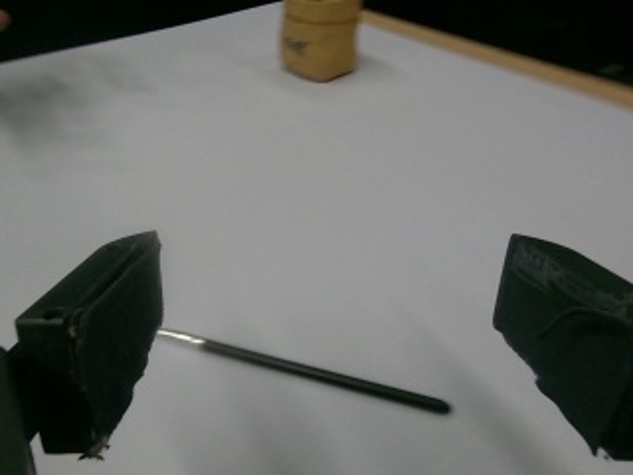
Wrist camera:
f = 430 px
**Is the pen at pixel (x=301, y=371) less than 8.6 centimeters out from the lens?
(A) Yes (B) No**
(B)

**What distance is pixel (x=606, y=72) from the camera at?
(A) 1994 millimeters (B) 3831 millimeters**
(A)

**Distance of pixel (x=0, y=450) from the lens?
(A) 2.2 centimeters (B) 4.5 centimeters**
(B)

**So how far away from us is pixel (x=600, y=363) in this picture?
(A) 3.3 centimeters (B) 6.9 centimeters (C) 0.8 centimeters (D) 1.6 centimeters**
(B)

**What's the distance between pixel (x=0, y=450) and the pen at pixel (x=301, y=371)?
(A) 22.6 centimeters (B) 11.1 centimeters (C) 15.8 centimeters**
(C)

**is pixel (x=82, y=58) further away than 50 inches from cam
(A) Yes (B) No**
(B)

